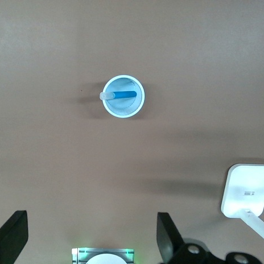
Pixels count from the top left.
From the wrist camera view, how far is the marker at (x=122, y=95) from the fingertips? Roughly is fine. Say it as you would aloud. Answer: thirty-eight centimetres
